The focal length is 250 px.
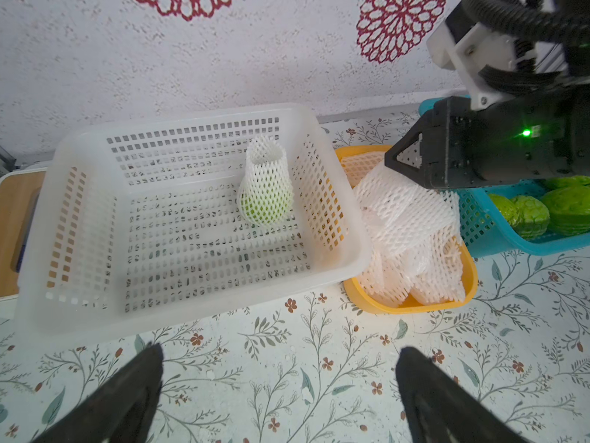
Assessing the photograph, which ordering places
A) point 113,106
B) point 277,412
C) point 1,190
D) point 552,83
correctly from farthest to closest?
point 113,106 > point 1,190 > point 277,412 > point 552,83

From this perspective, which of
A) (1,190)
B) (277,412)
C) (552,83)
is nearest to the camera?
(552,83)

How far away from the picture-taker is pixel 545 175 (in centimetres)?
16.4

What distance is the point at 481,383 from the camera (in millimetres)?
317

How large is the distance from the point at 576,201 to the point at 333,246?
38.4 cm

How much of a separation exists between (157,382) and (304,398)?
25.3cm

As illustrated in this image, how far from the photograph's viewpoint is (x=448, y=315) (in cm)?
35.1

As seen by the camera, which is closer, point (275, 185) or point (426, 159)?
point (426, 159)

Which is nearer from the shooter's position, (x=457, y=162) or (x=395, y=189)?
(x=457, y=162)

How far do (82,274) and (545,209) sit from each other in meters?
0.633

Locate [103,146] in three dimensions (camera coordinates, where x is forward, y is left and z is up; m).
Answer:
(0.329, 0.266, 0.097)

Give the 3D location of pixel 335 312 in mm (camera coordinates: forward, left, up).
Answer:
(339, -54, -114)

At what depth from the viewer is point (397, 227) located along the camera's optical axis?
316 mm

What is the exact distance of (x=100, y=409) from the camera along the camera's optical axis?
6.1 cm

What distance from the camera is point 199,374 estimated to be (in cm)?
29.0

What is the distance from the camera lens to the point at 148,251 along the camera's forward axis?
348 mm

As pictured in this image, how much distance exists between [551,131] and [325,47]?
383mm

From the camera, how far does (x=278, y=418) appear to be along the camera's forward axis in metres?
0.279

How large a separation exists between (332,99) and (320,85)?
44mm

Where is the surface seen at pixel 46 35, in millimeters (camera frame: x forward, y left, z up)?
(317, 339, 238)

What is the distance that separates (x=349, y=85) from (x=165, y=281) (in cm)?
48.1

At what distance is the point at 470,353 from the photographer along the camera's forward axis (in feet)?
1.088

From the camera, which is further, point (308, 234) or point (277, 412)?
point (308, 234)
